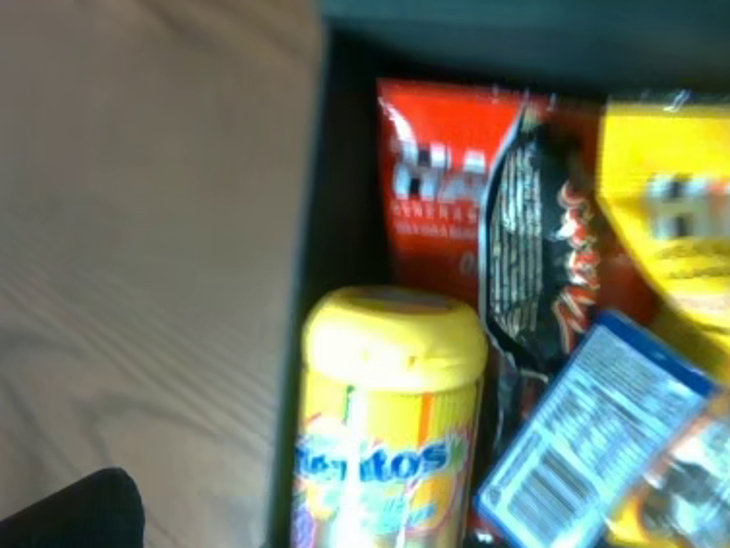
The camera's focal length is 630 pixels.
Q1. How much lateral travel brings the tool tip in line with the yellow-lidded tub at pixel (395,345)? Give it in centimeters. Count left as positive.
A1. 1.3

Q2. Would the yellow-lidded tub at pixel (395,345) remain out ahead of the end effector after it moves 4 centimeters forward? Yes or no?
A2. Yes.

